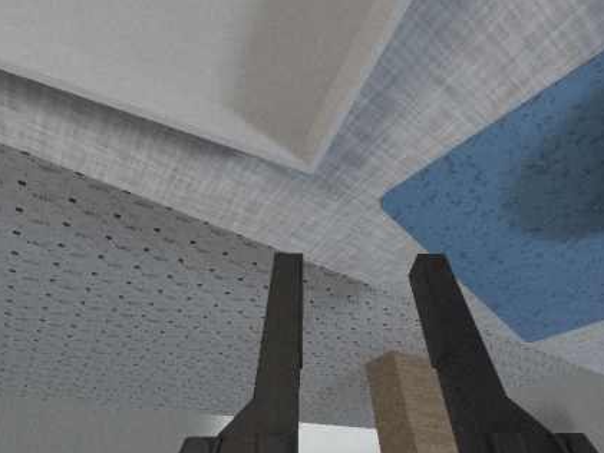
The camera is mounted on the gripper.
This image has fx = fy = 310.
(1) which is nearer, the spot at pixel <95, 65> or the spot at pixel <300, 198>
Solution: spot at pixel <95, 65>
(2) which is nearer, the spot at pixel <30, 214> or the spot at pixel <333, 318>
Solution: spot at pixel <30, 214>
(3) which is nearer, the spot at pixel <521, 320> or the spot at pixel <188, 102>
Solution: spot at pixel <188, 102>
(4) i need the depth for the spot at pixel <373, 78>
Report lengths in centimeters.
Solution: 16.3
(5) In the actual world, the spot at pixel <188, 102> is how far from the spot at pixel <30, 214>? Report lengths in centimeters.
Solution: 176.1
(6) Measure the spot at pixel <95, 65> to the spot at pixel <373, 78>, straight line. Report lengths in centimeters.
Solution: 13.2
(7) Kindly provide the distance between the spot at pixel <300, 198> and the spot at pixel <521, 320>. Report lengths in centimeters.
Solution: 34.8
